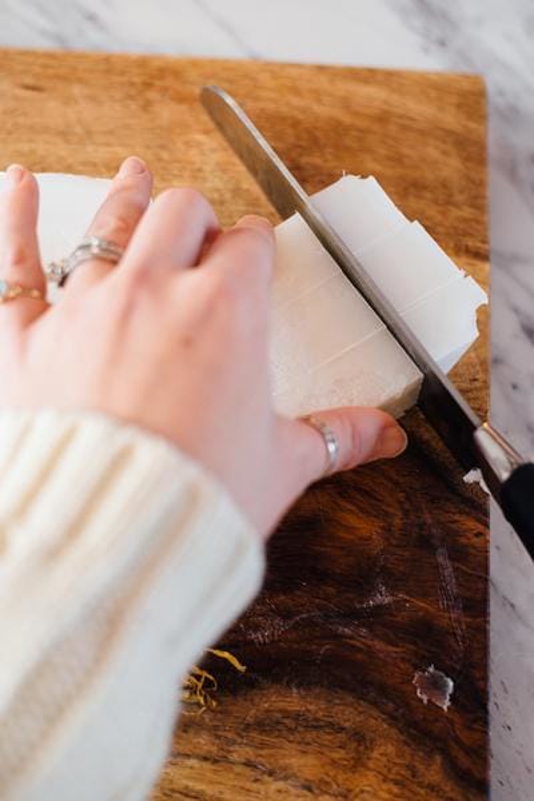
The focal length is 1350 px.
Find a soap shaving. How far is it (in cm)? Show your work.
Pixel: (434, 686)
Endpoints: (417, 670), (449, 705)
Size in the image = sqrt((449 - 417)^2 + (705 - 670)^2) = 47 px
Real size ≈ 1.8 cm
Depth = focal length * real size / size in the image = 1350 * 1.8 / 47 = 51.7 cm
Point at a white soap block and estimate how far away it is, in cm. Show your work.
Pixel: (346, 326)
Endpoints: (325, 406), (397, 211)
Size in the image = sqrt((397 - 325)^2 + (406 - 211)^2) = 208 px
Real size ≈ 8.2 cm
Depth = focal length * real size / size in the image = 1350 * 8.2 / 208 = 53.2 cm
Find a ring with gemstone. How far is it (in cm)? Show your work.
Pixel: (82, 256)
Endpoints: (46, 275), (116, 244)
Size in the image = sqrt((116 - 46)^2 + (275 - 244)^2) = 77 px
Real size ≈ 2.7 cm
Depth = focal length * real size / size in the image = 1350 * 2.7 / 77 = 47.3 cm
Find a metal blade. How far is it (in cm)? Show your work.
Pixel: (297, 199)
Endpoints: (208, 87), (478, 461)
Size in the image = sqrt((478 - 208)^2 + (461 - 87)^2) = 461 px
Real size ≈ 18.2 cm
Depth = focal length * real size / size in the image = 1350 * 18.2 / 461 = 53.3 cm
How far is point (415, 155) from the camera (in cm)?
59.6
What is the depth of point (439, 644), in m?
0.52
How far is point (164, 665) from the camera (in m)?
0.40
